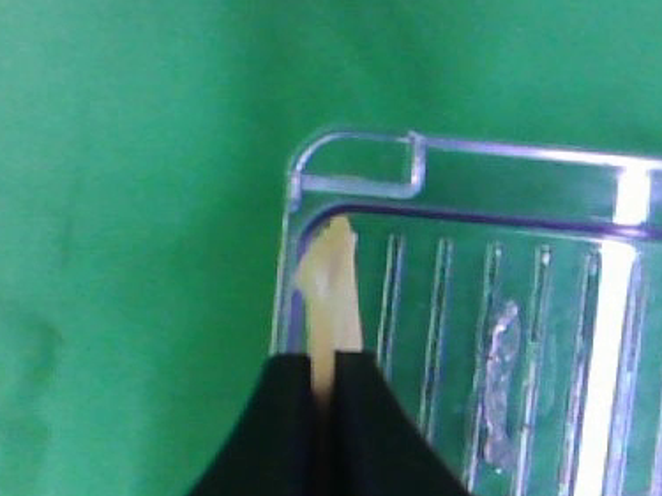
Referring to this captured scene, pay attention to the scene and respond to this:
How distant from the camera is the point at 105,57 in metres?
0.18

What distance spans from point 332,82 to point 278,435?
10.4 centimetres

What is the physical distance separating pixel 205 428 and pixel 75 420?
0.090 ft

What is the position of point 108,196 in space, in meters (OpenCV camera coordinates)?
(-0.046, -0.011, 0.181)

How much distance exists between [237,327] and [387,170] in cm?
4.7

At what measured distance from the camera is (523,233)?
19.3 cm

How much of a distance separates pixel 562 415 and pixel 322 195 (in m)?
0.07

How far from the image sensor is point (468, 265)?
19.3cm

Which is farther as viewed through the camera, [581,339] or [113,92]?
[581,339]

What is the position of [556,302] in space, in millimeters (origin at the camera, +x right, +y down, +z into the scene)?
(50, 12, 196)

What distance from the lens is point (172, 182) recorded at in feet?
0.60

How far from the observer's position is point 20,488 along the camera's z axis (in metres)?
0.19

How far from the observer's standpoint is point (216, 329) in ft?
0.61

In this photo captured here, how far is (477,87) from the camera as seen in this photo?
0.19 metres

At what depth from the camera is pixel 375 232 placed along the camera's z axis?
0.19 m

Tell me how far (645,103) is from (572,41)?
2.2 cm

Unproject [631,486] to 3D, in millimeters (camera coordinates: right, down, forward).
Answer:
(68, 54, 205)

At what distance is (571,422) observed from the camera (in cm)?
20.1

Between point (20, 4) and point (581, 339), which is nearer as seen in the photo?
point (20, 4)

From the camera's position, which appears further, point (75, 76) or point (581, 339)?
point (581, 339)
